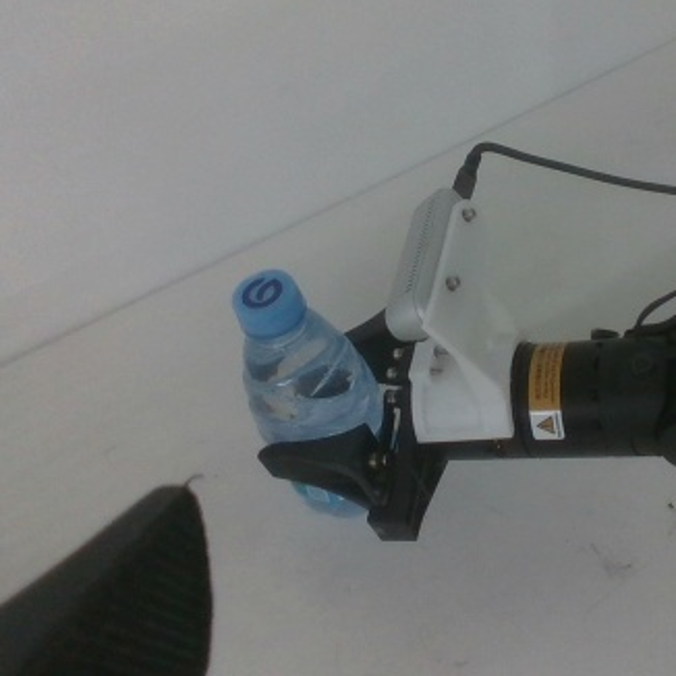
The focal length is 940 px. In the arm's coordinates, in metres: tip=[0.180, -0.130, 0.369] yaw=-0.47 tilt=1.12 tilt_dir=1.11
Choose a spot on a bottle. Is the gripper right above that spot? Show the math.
Bottle: pixel (299, 374)
Going straight down, the gripper lands: below the picture
Offset right in the picture ≈ -0.090 m
Offset up in the picture ≈ 0.226 m
Picture right, in the arm's axes = (cos(yaw), sin(yaw)) = (cos(-0.47), sin(-0.47)) = (0.892, -0.453)
Picture up, in the arm's axes = (-sin(yaw), cos(yaw)) = (0.453, 0.892)
Move = offset right · picture right + offset up · picture up = -0.090 · (0.892, -0.453) + 0.226 · (0.453, 0.892) = (0.022, 0.242) m
Goal = tip + move = (0.180, -0.130) + (0.022, 0.242) = (0.202, 0.112) m
Distance to move = √(0.022² + 0.242²) = 0.243 m
Lined up (within 0.02 m)? 0.243 ≥ 0.02, so no
